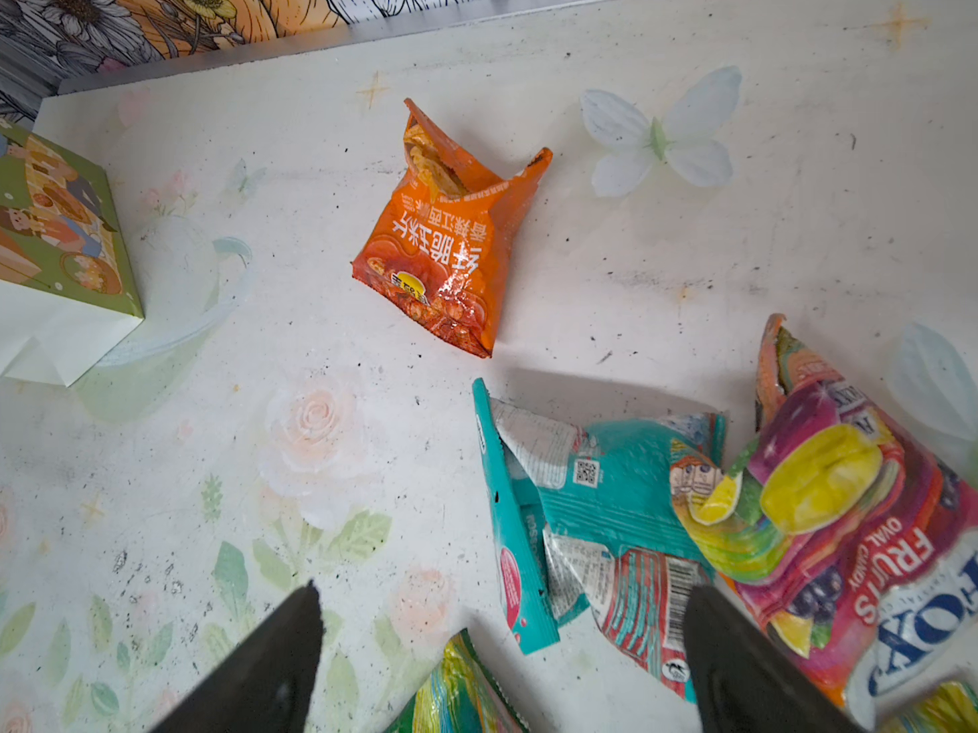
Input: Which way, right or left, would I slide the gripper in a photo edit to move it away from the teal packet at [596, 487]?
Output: left
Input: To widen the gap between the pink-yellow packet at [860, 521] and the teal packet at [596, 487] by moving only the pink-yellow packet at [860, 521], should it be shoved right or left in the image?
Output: right
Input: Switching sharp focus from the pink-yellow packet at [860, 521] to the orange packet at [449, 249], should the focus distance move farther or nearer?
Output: farther
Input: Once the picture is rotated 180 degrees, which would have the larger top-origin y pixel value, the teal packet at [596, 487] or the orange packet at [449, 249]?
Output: the orange packet
